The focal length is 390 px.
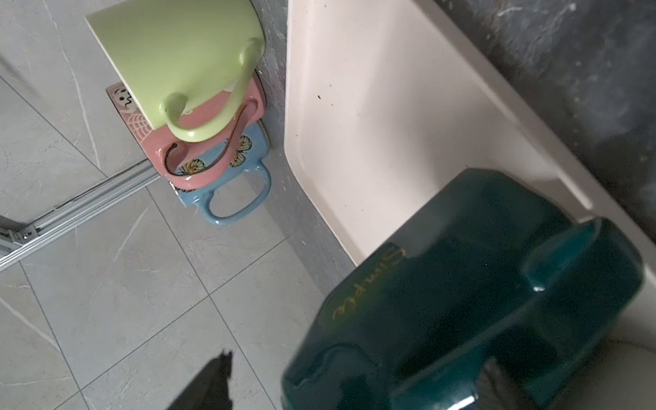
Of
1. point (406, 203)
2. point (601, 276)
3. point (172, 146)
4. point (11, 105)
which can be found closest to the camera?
point (601, 276)

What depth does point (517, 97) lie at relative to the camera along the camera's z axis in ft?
0.386

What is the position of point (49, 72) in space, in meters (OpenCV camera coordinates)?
(-0.377, -0.171, 0.541)

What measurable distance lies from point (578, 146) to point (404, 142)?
3.76 inches

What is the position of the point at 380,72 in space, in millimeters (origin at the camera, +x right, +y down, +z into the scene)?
(26, -62, 185)

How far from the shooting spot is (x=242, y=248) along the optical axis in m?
0.851

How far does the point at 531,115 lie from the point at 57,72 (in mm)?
632

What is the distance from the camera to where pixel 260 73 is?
35.6 centimetres

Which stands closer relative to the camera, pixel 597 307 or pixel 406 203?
pixel 597 307

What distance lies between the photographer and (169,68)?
25.9 centimetres

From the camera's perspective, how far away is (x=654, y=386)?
131mm

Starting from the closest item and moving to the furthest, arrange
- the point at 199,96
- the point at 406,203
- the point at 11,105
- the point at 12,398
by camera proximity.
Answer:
the point at 406,203
the point at 199,96
the point at 11,105
the point at 12,398

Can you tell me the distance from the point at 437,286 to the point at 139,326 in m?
0.796

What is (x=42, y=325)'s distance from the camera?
2.557 feet

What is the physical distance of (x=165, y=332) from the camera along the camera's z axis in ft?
2.615

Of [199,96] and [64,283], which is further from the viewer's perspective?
[64,283]

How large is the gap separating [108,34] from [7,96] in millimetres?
411

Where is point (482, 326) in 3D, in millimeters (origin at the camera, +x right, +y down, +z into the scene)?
(45, 32, 112)

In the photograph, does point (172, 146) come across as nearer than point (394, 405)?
No

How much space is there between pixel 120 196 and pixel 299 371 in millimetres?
832

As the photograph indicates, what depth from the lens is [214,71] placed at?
0.913ft

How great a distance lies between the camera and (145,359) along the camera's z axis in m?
0.782

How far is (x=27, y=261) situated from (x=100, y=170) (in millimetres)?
209
